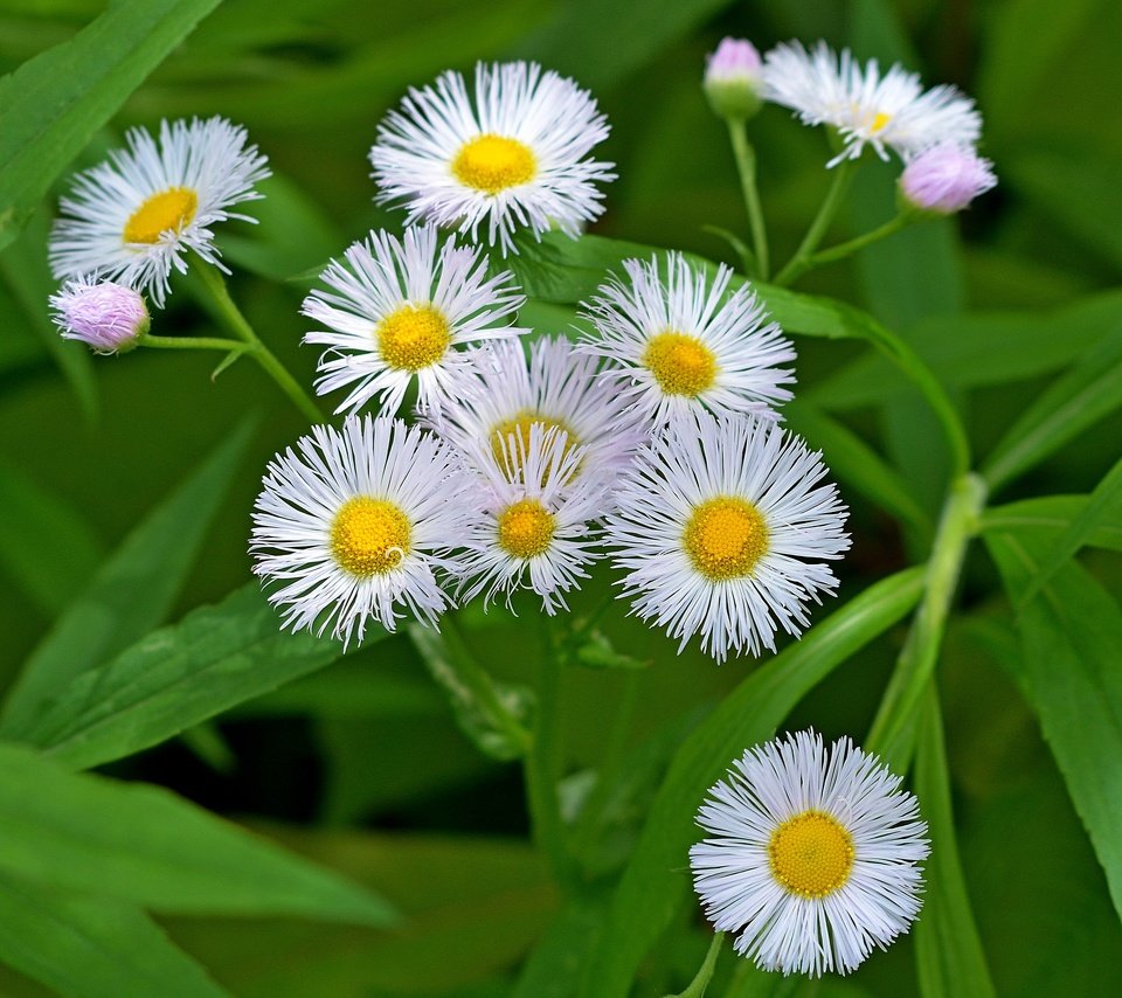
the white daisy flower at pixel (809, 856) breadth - 0.020 m
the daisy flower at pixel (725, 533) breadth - 0.021 m
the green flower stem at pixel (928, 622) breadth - 0.003 m
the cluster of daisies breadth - 0.073 m
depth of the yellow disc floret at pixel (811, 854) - 0.163 m
